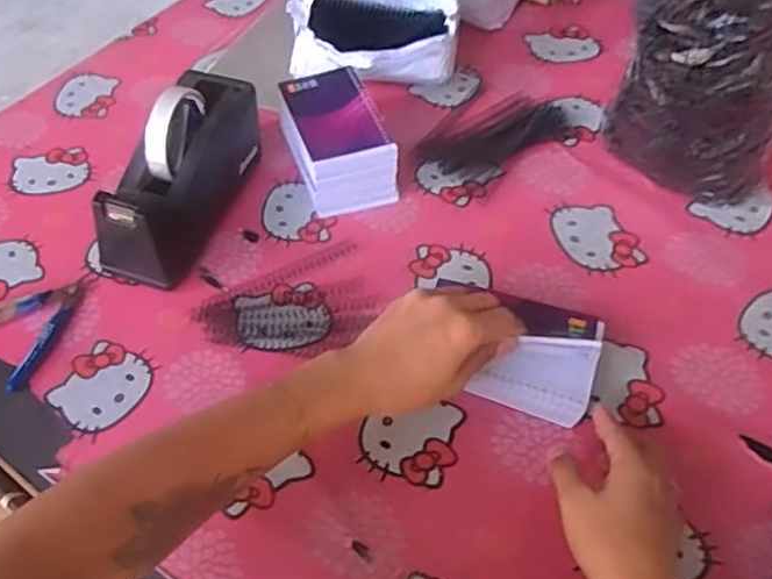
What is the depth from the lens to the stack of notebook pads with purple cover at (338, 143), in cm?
71.5
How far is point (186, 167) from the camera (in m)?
0.619
